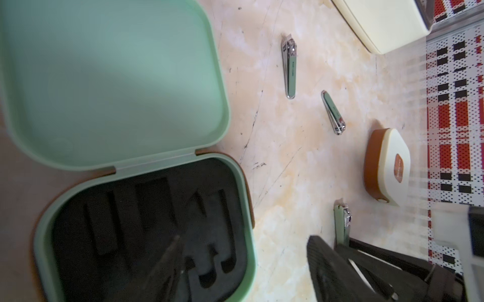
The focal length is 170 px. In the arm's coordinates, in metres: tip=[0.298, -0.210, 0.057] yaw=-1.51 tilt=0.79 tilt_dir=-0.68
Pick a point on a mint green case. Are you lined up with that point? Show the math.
Mint green case: pixel (112, 78)
Spot straight below the gripper: (217, 226)
Error right in the image ≈ -0.065 m
Error up in the image ≈ 0.090 m
Image right, in the arm's axes = (cos(yaw), sin(yaw)) = (cos(-1.51), sin(-1.51)) = (0.061, -0.998)
Image up, in the arm's axes = (-sin(yaw), cos(yaw)) = (0.998, 0.061)
Move = error right · image right + error up · image up = -0.065 · (0.061, -0.998) + 0.090 · (0.998, 0.061) = (0.086, 0.070) m
New position = tip + move = (0.298, -0.210) + (0.086, 0.070) = (0.384, -0.140) m
Distance to move = √(0.086² + 0.070²) = 0.111 m
Lined up (within 0.02 m)? 0.111 ≥ 0.02, so no
